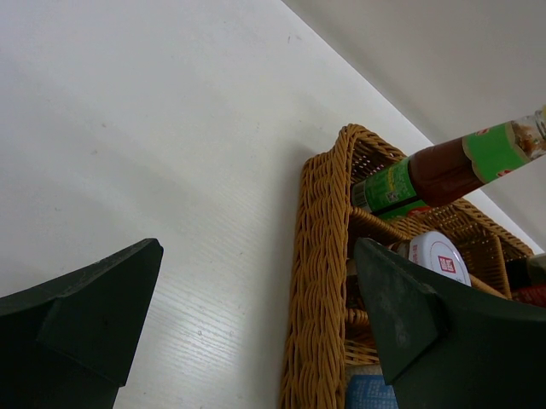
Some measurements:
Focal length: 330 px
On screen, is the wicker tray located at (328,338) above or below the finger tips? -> below
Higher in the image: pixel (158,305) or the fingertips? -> the fingertips
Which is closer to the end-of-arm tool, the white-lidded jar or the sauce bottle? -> the white-lidded jar
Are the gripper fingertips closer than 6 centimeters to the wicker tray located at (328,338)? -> no
